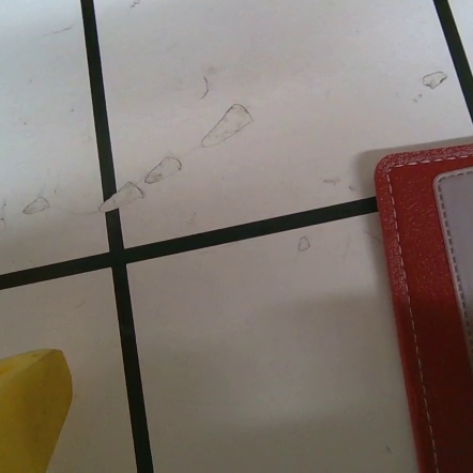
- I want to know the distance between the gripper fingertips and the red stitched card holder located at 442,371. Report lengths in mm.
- 38 mm
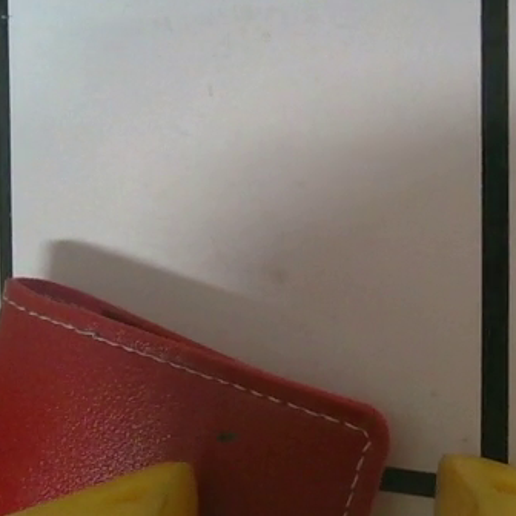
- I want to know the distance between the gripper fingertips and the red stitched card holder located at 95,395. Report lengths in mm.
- 39 mm
